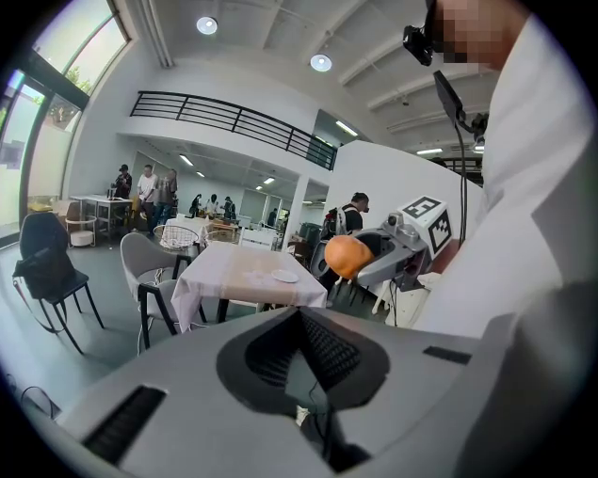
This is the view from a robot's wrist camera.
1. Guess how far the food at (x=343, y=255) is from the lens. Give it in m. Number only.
0.186
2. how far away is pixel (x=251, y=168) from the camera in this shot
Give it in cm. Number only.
410.2
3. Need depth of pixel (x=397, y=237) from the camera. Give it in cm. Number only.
19.9
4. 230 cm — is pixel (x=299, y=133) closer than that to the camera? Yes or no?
no
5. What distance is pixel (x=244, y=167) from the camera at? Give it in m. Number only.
4.010
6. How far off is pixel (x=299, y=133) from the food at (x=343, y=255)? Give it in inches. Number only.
175.6
